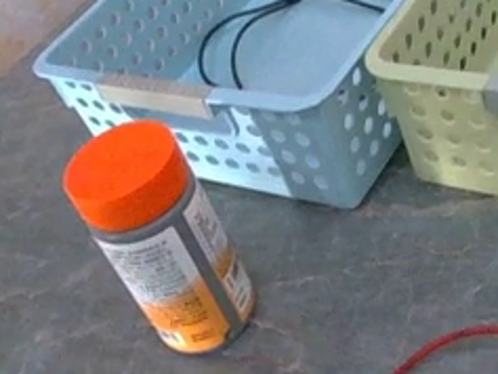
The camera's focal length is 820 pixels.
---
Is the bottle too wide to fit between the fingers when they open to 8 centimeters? Nope.
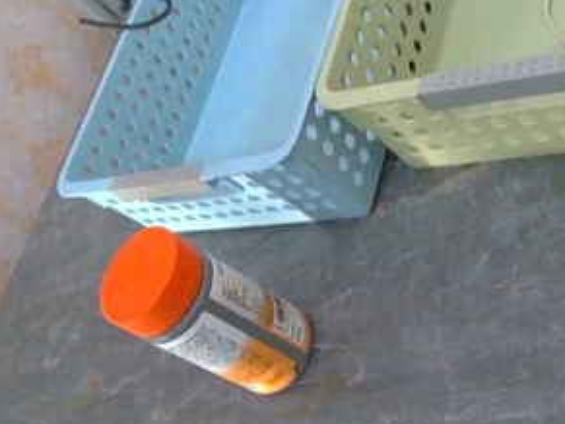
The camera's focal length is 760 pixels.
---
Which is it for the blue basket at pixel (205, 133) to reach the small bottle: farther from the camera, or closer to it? Closer.
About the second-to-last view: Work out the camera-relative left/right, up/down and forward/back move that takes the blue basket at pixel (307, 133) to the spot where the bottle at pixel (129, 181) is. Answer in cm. 7.6 centimeters to the left / 2.7 centimeters down / 6.2 centimeters back.
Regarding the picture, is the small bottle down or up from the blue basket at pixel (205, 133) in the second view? Down.
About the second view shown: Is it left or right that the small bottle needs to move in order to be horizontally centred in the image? Right.
